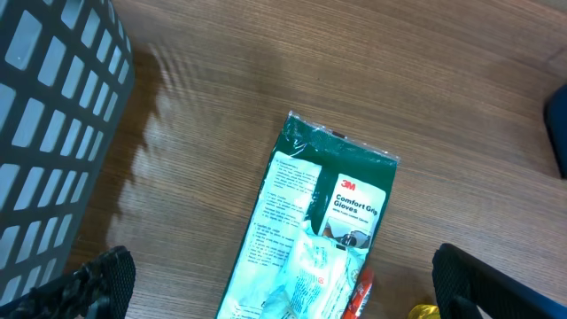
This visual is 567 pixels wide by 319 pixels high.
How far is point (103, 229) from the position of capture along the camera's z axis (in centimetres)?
28.2

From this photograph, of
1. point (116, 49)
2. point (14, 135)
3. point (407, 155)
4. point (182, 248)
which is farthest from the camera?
point (407, 155)

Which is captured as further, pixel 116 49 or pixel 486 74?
pixel 486 74

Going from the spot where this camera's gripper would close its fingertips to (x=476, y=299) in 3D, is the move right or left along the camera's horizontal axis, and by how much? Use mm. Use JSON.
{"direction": "right", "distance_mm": 50}

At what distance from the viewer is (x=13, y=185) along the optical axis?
0.157 m

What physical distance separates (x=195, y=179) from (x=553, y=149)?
17.40 inches

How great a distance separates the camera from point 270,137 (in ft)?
1.035

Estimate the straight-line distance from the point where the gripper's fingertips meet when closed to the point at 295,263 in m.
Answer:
0.187

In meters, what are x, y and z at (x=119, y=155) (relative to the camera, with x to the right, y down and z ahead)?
(-0.169, -0.005, 0.292)

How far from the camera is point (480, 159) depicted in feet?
1.140

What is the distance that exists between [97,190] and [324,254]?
232mm

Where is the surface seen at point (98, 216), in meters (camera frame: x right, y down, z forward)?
(-0.184, 0.056, 0.283)

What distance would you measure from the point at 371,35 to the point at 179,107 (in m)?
0.241

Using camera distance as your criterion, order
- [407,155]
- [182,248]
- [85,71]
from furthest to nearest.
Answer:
[407,155], [182,248], [85,71]

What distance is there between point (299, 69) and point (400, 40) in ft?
0.444

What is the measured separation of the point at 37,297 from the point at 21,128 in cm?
13.2

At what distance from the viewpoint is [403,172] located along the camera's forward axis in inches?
13.06

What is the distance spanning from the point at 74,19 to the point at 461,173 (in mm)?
390

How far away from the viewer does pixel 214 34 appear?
321 mm

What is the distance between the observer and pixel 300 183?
29.8 cm

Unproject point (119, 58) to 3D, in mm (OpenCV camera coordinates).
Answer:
(-137, -85, 237)

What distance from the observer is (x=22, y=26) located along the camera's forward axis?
0.134 m

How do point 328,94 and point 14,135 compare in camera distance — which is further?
point 328,94

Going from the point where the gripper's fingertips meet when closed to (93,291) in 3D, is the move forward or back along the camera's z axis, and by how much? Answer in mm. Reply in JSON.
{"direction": "back", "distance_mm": 22}

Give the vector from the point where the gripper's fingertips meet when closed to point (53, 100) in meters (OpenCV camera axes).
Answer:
(-0.137, -0.069, 0.075)

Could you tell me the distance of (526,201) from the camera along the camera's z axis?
13.74 inches

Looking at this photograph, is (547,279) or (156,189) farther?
(547,279)
